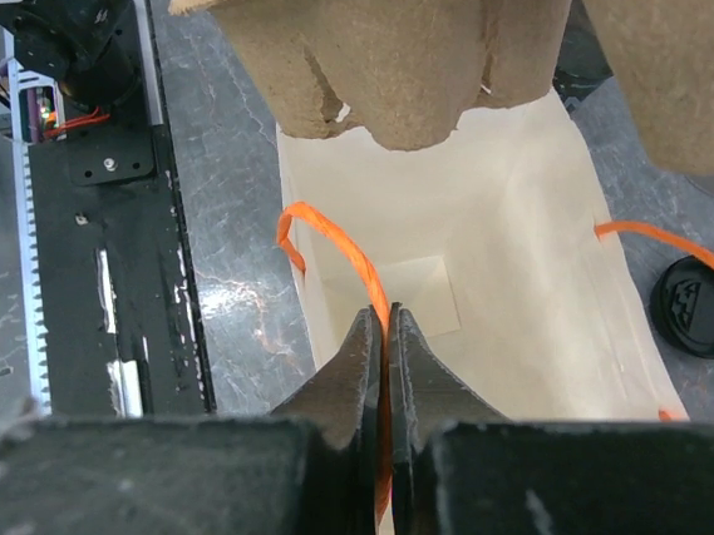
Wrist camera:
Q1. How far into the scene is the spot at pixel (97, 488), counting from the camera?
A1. 32 millimetres

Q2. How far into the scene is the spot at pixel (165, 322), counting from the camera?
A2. 458 millimetres

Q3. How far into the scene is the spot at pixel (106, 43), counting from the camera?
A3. 413 millimetres

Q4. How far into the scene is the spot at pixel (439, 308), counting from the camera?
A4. 459 millimetres

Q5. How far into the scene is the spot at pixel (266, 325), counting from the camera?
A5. 461 millimetres

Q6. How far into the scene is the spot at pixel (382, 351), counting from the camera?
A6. 113 millimetres

